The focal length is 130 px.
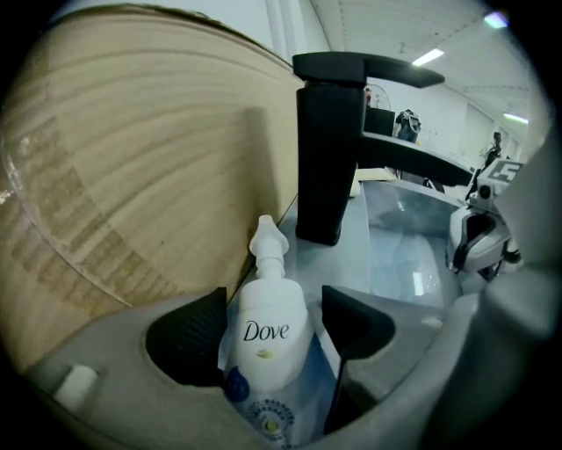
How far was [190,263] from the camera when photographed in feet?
0.215

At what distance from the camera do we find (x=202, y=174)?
0.062m

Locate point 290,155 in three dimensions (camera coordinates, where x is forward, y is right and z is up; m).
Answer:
(0.161, 0.013, 0.090)

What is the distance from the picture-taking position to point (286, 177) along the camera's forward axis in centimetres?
16.5

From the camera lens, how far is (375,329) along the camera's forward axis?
38 millimetres

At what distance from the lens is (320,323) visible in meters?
0.084

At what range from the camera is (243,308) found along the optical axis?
68 millimetres

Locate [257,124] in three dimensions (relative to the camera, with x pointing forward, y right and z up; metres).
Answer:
(0.091, -0.018, 0.080)

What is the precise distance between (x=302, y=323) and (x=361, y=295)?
3.6 centimetres

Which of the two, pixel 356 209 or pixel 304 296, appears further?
pixel 356 209

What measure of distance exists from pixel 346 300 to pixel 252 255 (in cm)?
9.3

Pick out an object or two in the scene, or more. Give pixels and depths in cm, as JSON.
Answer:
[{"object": "white Dove pump bottle", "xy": [262, 334], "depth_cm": 5.7}]

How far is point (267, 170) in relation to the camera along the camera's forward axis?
0.395 feet

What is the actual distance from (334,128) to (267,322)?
0.125m

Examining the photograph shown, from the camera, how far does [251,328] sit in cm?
6.0

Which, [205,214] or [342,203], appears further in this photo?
[342,203]

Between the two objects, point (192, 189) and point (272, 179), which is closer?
point (192, 189)

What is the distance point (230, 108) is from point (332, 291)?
13.2 cm
